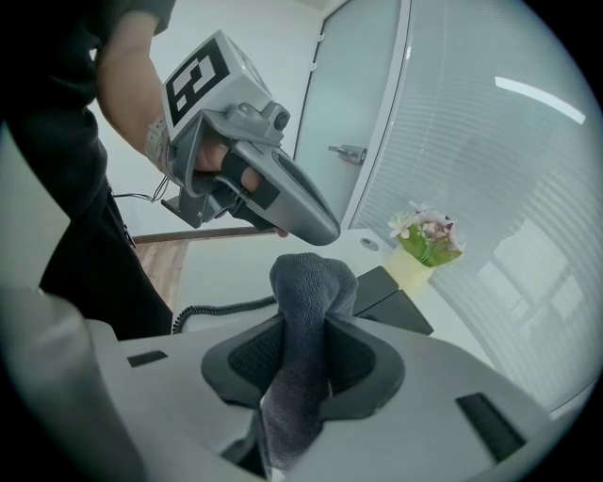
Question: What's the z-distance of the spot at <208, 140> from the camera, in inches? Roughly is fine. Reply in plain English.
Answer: It's roughly 3 in from the lens.

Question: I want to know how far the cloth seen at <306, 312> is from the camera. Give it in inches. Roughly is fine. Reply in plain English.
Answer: About 4 in.

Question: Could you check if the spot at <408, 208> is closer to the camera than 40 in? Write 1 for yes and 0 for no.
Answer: 1

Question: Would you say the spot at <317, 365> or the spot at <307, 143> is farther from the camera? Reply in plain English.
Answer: The spot at <307, 143> is the more distant one.

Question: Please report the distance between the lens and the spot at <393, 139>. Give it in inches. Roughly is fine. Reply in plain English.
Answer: Approximately 16 in.

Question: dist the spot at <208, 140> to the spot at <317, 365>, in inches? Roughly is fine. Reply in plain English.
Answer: I'd say 7 in.

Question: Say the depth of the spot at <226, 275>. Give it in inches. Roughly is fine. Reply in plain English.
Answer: I'd estimate 10 in.

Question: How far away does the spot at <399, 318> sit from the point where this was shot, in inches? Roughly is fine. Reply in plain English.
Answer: Somewhere near 6 in.

